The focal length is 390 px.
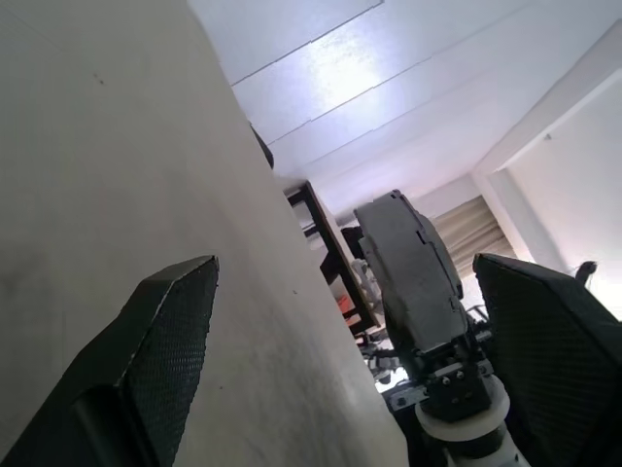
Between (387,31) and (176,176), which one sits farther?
(387,31)

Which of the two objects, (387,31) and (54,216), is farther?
(387,31)

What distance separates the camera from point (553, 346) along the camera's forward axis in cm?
7.0

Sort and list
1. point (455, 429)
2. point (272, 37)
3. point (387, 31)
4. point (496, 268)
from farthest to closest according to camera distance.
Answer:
1. point (387, 31)
2. point (272, 37)
3. point (455, 429)
4. point (496, 268)

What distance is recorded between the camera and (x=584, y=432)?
0.208 feet

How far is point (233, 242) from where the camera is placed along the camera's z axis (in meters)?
0.252

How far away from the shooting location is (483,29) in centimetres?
110.4

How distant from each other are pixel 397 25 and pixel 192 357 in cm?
105.1

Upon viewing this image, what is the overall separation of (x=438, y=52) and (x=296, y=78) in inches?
18.64

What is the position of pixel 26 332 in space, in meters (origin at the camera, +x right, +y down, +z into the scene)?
(-0.063, 0.021, 0.083)

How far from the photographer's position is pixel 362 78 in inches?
43.41

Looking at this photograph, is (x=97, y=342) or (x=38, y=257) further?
(x=38, y=257)

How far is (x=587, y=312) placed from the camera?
0.066 m

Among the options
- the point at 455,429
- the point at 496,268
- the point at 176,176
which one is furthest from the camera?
the point at 455,429

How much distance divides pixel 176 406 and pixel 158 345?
15 mm

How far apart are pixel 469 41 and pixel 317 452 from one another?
1.257 meters

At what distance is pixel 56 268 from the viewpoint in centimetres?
10.1

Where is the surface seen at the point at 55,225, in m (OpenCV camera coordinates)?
(-0.073, -0.003, 0.109)

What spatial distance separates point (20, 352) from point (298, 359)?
19.9cm

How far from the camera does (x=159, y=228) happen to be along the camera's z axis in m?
0.167

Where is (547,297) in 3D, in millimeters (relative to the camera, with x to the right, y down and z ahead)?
(45, 12, 72)

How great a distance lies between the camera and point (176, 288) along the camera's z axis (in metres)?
0.076

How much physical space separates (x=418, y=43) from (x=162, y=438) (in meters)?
1.186
